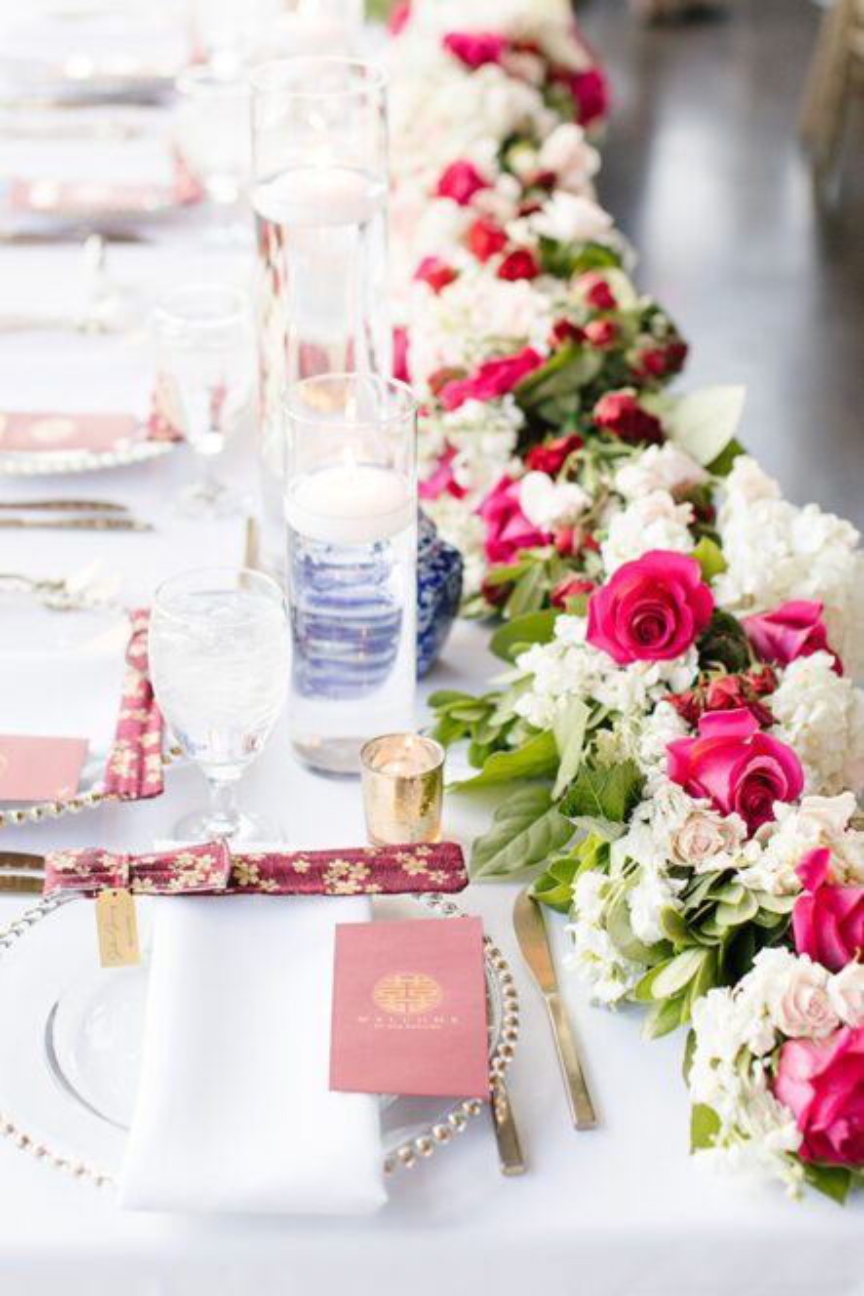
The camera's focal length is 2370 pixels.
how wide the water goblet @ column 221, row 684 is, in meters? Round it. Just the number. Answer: 0.08
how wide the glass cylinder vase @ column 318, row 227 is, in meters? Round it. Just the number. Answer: 0.10
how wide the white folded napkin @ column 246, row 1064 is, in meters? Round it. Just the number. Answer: 0.13
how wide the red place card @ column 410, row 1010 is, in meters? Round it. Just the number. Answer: 0.10
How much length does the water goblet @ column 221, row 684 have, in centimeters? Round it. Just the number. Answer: 17
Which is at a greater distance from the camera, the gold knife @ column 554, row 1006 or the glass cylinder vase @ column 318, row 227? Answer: glass cylinder vase
